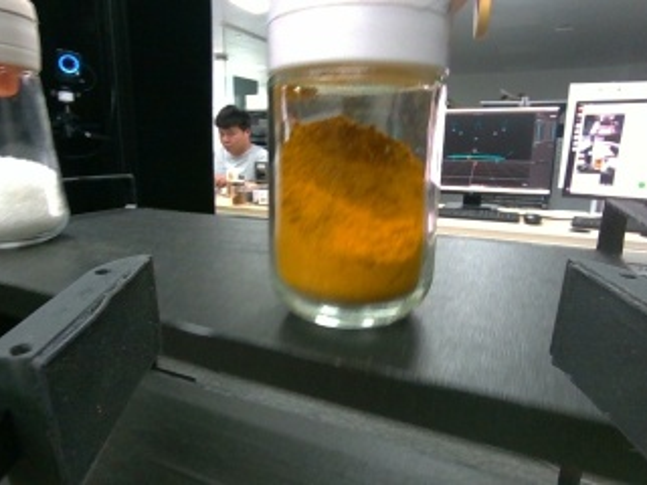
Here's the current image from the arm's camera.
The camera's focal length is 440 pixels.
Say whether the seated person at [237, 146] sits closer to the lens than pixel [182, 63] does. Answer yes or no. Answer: No.
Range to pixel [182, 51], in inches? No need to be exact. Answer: The estimated depth of pixel [182, 51] from the camera is 59 in.
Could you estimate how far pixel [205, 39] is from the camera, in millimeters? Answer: From where the picture was taken, pixel [205, 39] is about 1529 mm away.
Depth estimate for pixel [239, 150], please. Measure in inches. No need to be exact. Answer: Relative to the camera, pixel [239, 150] sits at a depth of 86 in.
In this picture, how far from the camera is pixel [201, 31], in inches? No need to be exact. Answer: The z-distance from the camera to pixel [201, 31] is 60 in.
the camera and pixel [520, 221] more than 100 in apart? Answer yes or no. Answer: No.
